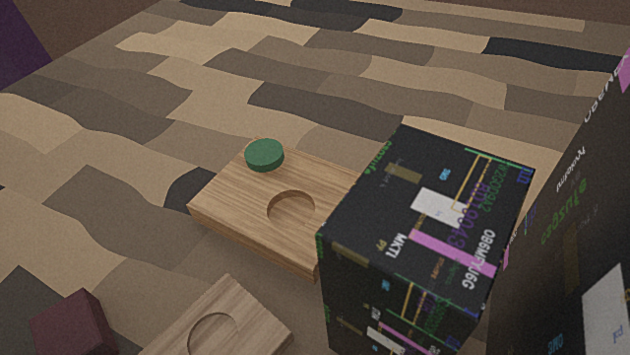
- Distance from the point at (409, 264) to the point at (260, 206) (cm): 15.8
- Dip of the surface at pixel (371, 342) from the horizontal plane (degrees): 90
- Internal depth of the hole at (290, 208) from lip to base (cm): 0.8
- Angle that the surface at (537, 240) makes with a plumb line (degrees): 0
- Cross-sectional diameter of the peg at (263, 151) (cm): 3.0
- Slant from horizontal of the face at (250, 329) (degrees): 0
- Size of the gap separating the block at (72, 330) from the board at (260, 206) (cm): 7.7
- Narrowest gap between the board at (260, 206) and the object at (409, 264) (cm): 2.8
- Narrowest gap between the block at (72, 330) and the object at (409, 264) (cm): 12.1
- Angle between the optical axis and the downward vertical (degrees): 42
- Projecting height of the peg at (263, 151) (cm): 0.8
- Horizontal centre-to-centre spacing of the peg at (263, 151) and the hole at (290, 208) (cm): 5.5
